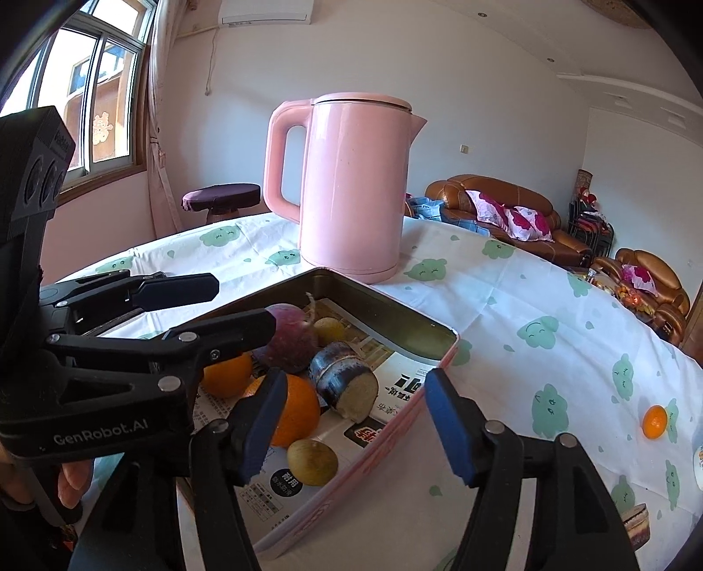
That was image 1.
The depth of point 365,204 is 29.2 centimeters.
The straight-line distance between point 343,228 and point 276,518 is 28.7 centimeters.
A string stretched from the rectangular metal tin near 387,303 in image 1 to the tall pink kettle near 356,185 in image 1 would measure 14.5 centimeters.
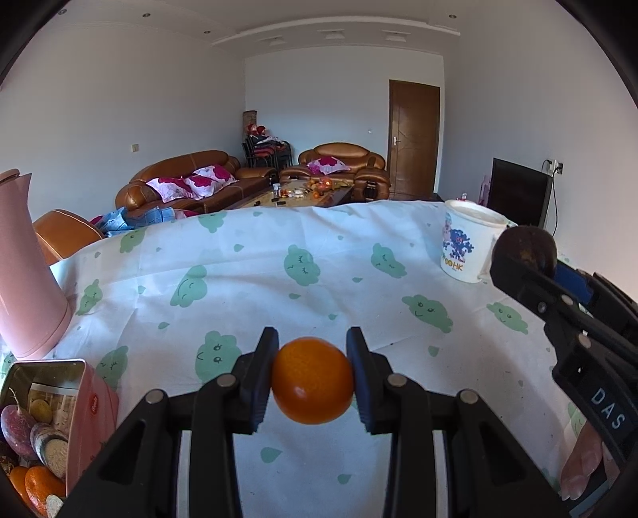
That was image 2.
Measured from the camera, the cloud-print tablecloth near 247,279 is 29.0 centimeters away.
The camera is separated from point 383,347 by 20.5 centimeters.
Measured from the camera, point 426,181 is 373.9 centimeters away.
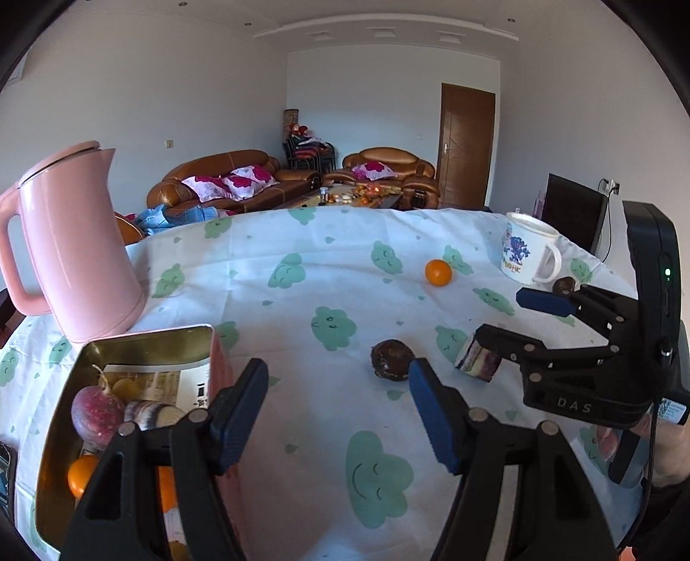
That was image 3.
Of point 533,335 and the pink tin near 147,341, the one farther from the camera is point 533,335.
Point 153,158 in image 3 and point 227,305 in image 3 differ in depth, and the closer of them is point 227,305 in image 3.
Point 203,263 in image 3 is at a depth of 33.9 centimeters.
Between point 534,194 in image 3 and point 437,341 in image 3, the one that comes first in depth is point 437,341 in image 3.
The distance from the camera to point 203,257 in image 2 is 30.4 centimeters.
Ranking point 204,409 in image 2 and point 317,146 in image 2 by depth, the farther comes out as point 317,146 in image 2.
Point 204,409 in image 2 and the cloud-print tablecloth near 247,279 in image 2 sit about 23.6 centimeters from each other.
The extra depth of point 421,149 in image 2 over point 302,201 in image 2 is 174.7 centimeters.
